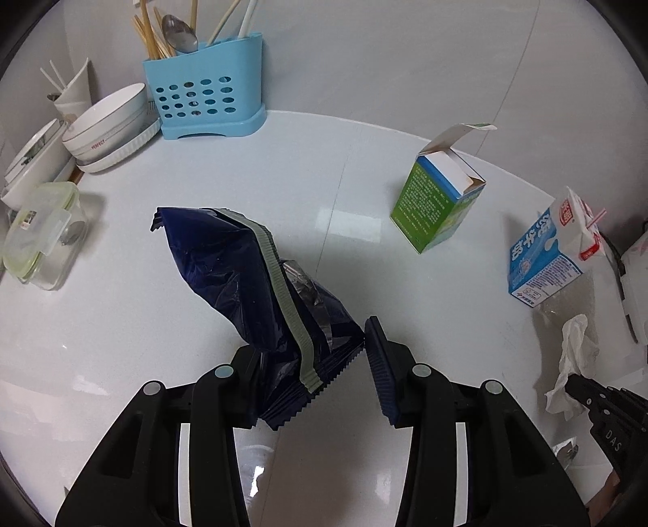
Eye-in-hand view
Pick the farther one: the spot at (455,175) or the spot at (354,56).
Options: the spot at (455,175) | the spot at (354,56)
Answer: the spot at (354,56)
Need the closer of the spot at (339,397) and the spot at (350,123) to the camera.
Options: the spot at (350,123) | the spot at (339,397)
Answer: the spot at (339,397)
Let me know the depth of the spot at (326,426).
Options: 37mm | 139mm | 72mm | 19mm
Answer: 139mm
